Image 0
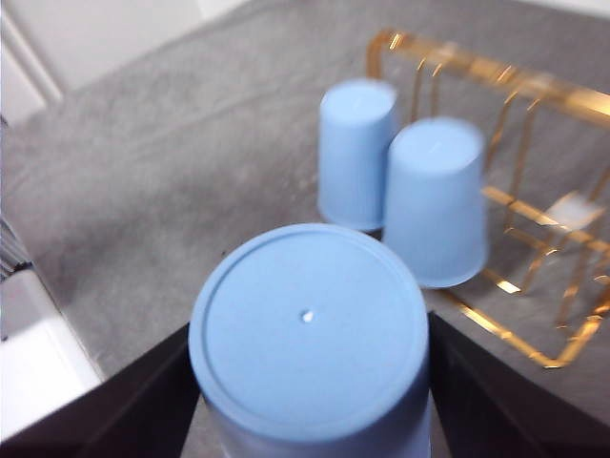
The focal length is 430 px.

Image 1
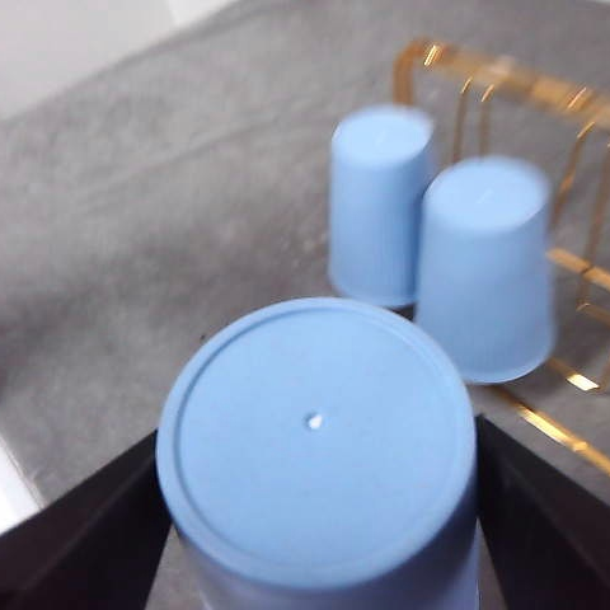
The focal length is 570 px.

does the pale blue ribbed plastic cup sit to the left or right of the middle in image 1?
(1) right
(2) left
1
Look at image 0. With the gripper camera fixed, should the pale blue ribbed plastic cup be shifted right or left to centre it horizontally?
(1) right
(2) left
2
